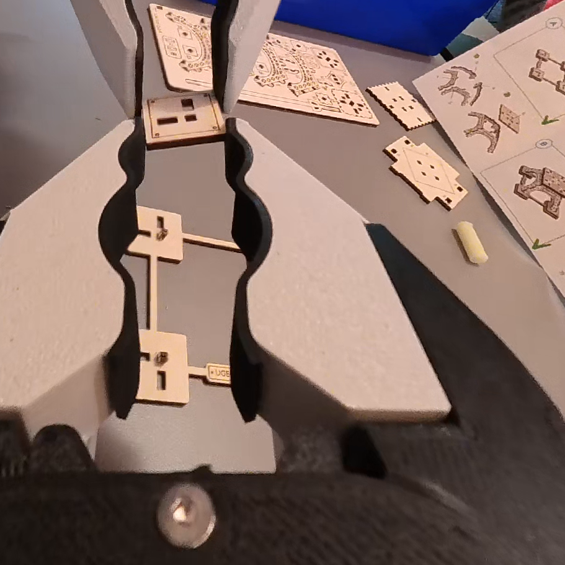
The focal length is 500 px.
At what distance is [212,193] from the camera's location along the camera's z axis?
0.814 feet

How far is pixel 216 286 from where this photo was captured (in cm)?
22.2

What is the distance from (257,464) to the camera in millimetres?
195

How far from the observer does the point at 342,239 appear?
94 mm

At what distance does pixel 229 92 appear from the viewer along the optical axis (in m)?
0.136

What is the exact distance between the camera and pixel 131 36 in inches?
4.46

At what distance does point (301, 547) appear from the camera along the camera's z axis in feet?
0.183

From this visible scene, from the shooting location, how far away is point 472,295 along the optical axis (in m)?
0.312

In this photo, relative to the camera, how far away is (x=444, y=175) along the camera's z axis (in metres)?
0.368
